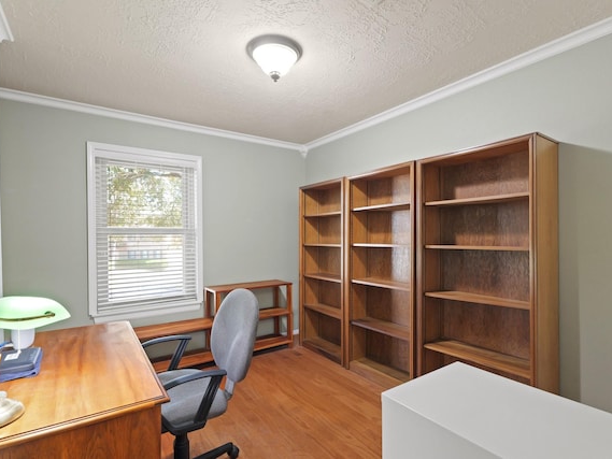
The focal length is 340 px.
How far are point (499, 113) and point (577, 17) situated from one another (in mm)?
680

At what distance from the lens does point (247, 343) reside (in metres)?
1.91

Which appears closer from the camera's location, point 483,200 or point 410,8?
point 410,8

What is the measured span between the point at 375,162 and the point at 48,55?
2.68 m

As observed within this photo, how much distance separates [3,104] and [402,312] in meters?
3.77

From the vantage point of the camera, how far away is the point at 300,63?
7.70ft

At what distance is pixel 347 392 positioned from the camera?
113 inches

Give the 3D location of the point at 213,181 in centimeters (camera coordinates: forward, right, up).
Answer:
(378, -101, 53)

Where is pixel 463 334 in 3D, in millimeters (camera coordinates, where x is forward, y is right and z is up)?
(2674, 1236, -828)

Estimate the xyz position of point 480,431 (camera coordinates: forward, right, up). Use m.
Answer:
(0.58, 0.30, -0.34)

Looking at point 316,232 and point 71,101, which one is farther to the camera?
point 316,232

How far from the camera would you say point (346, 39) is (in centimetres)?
205

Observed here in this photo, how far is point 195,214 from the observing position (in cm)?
364

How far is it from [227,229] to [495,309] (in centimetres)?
272

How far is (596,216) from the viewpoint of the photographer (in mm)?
1973

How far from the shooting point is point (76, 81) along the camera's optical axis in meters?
2.61

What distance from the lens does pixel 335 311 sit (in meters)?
3.63

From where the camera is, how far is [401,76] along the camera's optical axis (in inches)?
99.5

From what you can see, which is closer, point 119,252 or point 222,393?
point 222,393

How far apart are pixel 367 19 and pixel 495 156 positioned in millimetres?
1325

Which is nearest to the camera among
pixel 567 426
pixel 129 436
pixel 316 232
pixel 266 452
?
pixel 567 426

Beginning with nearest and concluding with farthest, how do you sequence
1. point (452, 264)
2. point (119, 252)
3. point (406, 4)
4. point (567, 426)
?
point (567, 426) < point (406, 4) < point (452, 264) < point (119, 252)

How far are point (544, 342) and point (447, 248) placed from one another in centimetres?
83
